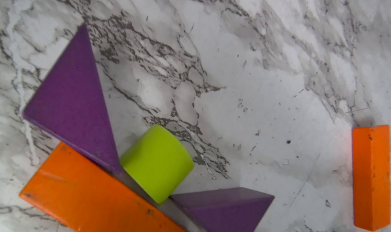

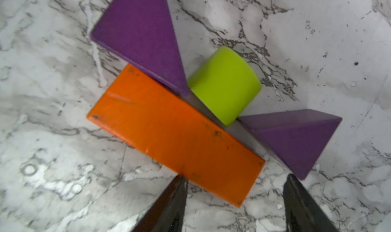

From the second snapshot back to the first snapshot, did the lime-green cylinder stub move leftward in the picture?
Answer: Yes.
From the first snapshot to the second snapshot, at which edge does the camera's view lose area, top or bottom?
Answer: Top.
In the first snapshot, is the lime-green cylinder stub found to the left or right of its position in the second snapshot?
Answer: Left.
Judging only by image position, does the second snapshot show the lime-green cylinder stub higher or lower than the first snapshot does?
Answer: Higher.
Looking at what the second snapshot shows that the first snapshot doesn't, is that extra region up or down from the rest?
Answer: Down.
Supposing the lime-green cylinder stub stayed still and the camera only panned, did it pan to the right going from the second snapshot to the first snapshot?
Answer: Yes.
